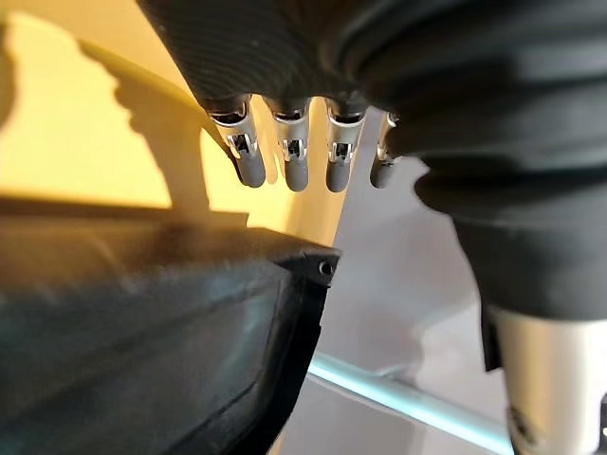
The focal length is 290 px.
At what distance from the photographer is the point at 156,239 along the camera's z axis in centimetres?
11.9

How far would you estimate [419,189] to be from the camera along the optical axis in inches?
2.97

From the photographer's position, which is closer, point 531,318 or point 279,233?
point 531,318

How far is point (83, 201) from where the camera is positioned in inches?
4.07

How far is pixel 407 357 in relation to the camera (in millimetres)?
683

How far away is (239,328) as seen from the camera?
0.177m

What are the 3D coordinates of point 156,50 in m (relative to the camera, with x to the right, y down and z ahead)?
(-0.059, -0.070, 0.108)

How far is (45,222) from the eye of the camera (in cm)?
9.3

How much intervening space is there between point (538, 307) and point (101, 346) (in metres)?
0.126

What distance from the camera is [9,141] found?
0.271 feet

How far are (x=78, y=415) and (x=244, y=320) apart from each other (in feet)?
0.361

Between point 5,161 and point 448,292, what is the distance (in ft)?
2.306

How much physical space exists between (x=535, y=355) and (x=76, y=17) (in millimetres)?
154

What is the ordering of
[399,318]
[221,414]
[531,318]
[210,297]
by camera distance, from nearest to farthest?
1. [531,318]
2. [210,297]
3. [221,414]
4. [399,318]

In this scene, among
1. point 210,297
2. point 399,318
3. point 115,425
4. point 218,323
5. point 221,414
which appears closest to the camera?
point 115,425

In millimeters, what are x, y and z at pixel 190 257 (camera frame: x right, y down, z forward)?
(-50, 8, 117)

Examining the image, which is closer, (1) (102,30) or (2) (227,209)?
(1) (102,30)

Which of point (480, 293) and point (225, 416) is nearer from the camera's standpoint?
point (480, 293)

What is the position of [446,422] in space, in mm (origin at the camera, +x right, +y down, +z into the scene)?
(309, 431, 670)

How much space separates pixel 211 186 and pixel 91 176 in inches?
2.22

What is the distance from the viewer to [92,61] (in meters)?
0.093

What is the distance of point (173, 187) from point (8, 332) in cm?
8.0

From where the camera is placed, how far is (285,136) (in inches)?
4.47
